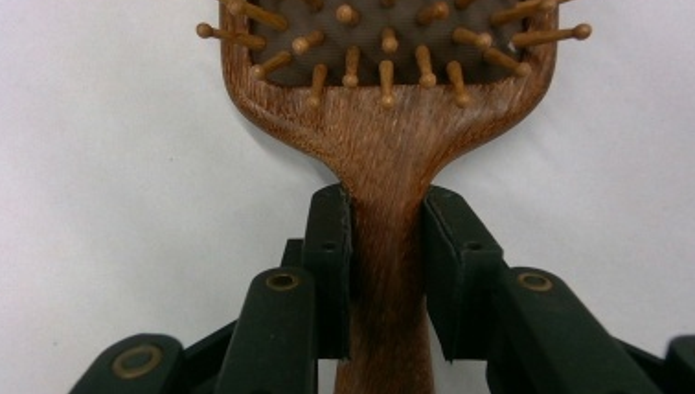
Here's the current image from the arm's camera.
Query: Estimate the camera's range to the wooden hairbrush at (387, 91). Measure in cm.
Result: 8.6 centimeters
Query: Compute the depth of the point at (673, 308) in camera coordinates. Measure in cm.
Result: 11.9 centimeters
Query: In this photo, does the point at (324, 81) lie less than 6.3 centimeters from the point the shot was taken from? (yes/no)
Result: no
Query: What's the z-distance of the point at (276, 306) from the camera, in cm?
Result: 6.4 centimeters
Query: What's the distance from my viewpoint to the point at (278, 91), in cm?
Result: 9.2 centimeters
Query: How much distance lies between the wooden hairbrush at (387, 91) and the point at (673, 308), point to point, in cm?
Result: 11.0 centimeters
